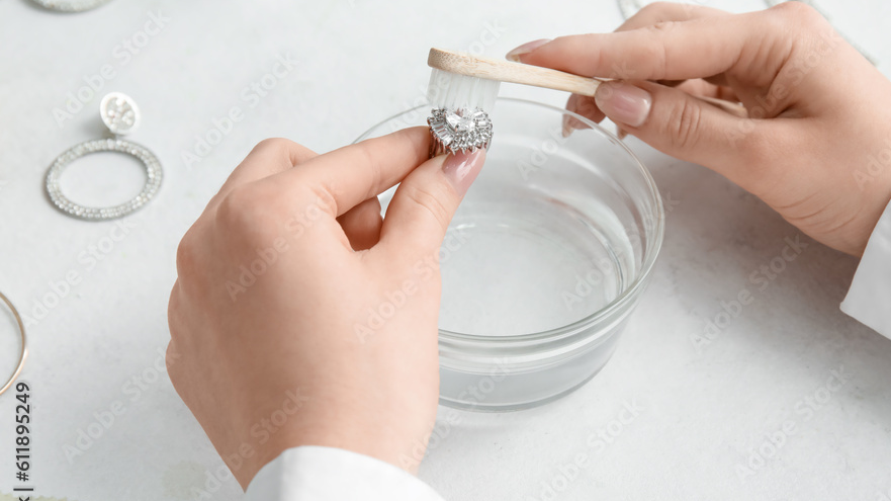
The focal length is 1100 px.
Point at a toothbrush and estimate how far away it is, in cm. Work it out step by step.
Location: (489, 72)
Edges: (432, 75), (741, 108)
Span in pixels = sqrt((741 - 432)^2 + (108 - 75)^2) = 311 px
True span: about 11.2 cm
Depth = focal length * true span / span in pixels = 1100 * 11.2 / 311 = 39.6 cm
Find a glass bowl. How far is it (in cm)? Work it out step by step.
Location: (541, 258)
Edges: (505, 410), (574, 115)
Span in pixels = sqrt((574 - 505)^2 + (410 - 115)^2) = 303 px
True span: about 12.7 cm
Depth = focal length * true span / span in pixels = 1100 * 12.7 / 303 = 46.1 cm
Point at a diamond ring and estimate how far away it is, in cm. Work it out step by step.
Location: (459, 131)
Edges: (432, 134), (491, 127)
Span in pixels = sqrt((491 - 432)^2 + (134 - 127)^2) = 59 px
True span: about 2.1 cm
Depth = focal length * true span / span in pixels = 1100 * 2.1 / 59 = 39.2 cm
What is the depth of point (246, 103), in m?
0.503
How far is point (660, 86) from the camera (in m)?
0.438
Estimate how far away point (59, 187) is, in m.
0.473
